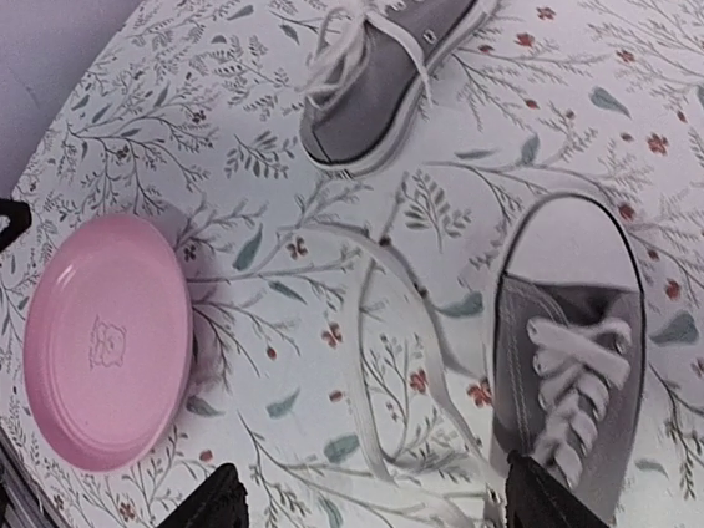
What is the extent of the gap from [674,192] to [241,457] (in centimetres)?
32.4

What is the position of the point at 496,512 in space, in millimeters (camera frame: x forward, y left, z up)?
(194, -77, -135)

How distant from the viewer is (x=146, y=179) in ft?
1.10

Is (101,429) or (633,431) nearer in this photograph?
(633,431)

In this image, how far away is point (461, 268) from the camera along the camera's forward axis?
9.47 inches

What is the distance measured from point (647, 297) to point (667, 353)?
35 mm

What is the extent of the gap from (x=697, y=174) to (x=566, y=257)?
0.14 meters

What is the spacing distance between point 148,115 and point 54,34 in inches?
11.04

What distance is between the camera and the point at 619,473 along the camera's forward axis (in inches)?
6.04

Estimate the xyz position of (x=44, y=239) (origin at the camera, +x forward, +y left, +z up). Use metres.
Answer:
(0.362, 0.320, 0.025)

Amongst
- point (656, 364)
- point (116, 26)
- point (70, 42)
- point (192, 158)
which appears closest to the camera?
point (656, 364)

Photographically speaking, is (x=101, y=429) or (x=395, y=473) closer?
(x=395, y=473)

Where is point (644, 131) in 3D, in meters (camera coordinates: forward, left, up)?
(0.230, -0.197, 0.090)

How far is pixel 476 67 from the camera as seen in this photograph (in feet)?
0.91

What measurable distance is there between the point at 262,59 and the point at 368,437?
0.31 metres

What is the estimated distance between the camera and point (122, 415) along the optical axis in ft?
0.89

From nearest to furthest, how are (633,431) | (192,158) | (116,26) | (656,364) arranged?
(633,431)
(656,364)
(192,158)
(116,26)

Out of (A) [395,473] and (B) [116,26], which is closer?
(A) [395,473]

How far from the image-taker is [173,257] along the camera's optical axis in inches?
10.41

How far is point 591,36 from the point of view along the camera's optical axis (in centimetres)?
26.1

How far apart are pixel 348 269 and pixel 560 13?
26.9 centimetres

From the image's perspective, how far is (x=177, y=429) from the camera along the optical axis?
0.855ft

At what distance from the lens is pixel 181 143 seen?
336 millimetres
